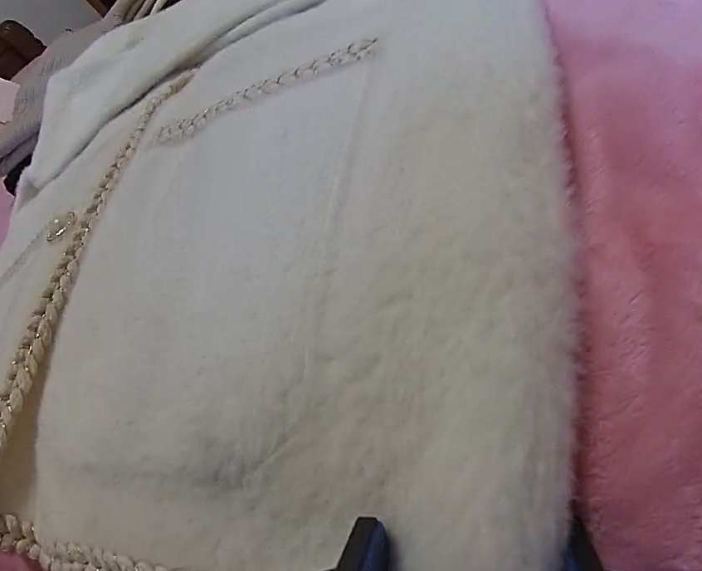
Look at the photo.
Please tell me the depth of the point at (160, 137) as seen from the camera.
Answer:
Approximately 278 millimeters
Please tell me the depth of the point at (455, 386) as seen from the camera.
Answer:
Approximately 113 millimeters
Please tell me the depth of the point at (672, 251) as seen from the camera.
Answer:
Approximately 104 millimeters
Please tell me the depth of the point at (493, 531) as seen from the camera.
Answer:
Approximately 92 millimeters
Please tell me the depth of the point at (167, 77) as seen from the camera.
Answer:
Approximately 385 millimeters
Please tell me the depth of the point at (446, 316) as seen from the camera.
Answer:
Approximately 122 millimeters
